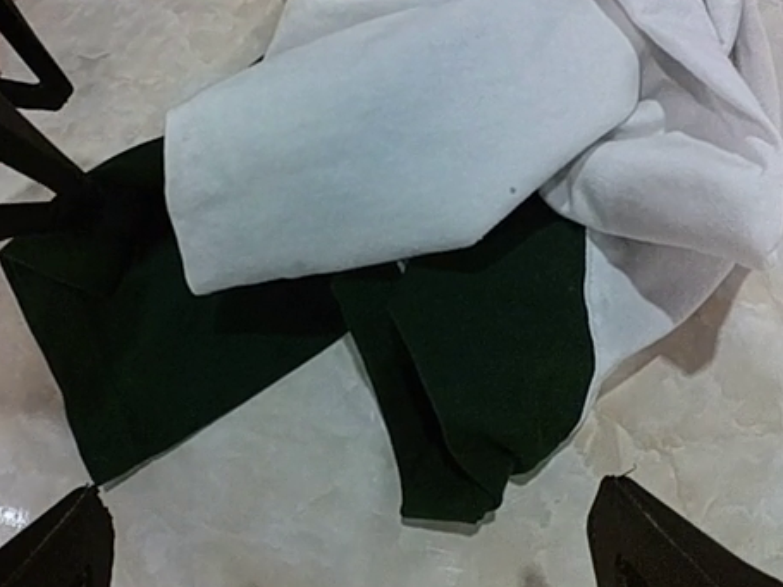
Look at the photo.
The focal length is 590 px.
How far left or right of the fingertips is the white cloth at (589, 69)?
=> From here, 8.0 cm to the right.
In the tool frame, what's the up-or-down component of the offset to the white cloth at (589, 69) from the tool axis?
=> 5.8 cm up in the wrist view.
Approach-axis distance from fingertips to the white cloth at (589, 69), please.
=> Roughly 12.0 cm ahead of the tips.
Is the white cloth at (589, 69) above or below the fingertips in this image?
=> In the image, the white cloth at (589, 69) is above the fingertips.
